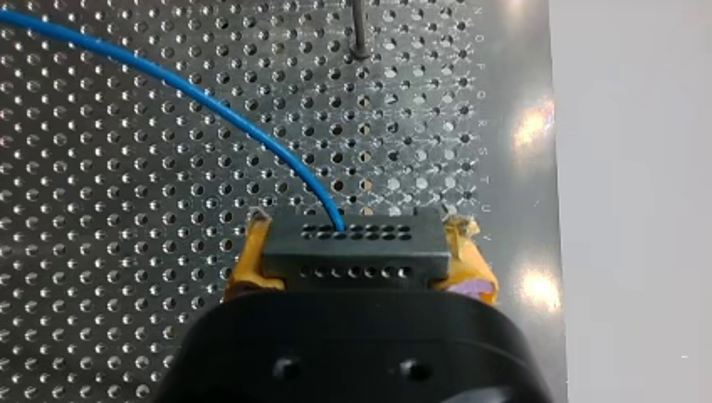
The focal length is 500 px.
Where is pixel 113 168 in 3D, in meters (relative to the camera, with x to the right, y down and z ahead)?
(-0.174, -0.028, 0.364)

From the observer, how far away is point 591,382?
343mm

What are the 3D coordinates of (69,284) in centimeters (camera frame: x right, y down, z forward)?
(-20.2, 5.4, 35.8)

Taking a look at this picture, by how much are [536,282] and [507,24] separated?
183 mm

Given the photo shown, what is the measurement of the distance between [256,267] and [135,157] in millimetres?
283

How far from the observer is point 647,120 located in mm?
354

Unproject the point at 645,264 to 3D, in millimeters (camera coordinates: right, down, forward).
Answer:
(201, 39, 348)

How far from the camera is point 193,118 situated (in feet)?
1.185

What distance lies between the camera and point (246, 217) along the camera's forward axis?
1.169 ft

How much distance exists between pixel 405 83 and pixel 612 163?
155 mm

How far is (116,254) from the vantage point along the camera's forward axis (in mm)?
358

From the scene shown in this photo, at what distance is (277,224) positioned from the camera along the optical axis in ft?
0.402

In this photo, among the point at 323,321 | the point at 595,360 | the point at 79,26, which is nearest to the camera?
the point at 323,321

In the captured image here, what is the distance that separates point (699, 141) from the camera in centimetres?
35.2

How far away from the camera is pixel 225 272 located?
1.176 ft

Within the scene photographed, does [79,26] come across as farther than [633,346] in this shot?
Yes

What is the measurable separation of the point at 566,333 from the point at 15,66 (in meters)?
0.437

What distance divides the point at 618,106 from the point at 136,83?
34.4 cm

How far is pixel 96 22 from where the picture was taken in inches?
14.51

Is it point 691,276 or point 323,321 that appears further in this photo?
point 691,276

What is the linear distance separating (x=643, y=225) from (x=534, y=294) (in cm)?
9.0

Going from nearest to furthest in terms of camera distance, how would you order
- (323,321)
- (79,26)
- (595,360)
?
(323,321) → (595,360) → (79,26)
